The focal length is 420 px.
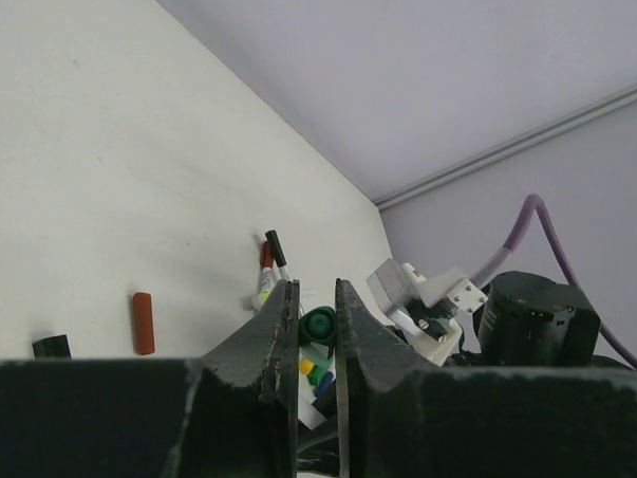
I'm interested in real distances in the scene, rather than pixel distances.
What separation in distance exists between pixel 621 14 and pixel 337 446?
791 mm

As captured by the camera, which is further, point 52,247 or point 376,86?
point 376,86

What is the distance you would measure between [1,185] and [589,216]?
3.020ft

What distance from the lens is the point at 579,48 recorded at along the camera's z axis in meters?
0.710

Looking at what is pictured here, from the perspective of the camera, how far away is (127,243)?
0.304 meters

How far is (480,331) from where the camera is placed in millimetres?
307

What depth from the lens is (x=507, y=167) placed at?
0.920 metres

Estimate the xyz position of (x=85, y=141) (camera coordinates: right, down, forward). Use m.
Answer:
(-0.174, -0.073, 0.307)

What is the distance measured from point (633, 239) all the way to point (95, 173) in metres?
0.883

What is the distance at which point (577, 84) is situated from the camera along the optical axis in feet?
2.588

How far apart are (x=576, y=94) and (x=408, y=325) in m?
0.801

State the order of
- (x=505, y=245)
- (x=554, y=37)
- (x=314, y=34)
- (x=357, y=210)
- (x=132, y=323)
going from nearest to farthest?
(x=505, y=245) → (x=132, y=323) → (x=314, y=34) → (x=554, y=37) → (x=357, y=210)

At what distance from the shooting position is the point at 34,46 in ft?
0.983

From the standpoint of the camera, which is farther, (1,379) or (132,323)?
(132,323)

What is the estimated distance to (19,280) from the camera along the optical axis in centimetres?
22.9

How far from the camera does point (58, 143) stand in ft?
0.938

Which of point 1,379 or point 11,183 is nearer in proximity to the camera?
point 1,379

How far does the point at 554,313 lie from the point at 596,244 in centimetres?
65.5

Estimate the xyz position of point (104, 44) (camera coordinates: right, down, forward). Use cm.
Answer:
(-19.2, -17.4, 36.7)

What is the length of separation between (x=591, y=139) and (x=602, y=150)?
0.035m

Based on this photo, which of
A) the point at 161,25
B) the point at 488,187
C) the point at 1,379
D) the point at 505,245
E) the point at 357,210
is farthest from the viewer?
the point at 488,187

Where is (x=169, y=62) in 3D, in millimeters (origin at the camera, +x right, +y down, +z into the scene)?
(-163, -192, 450)

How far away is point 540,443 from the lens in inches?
1.17
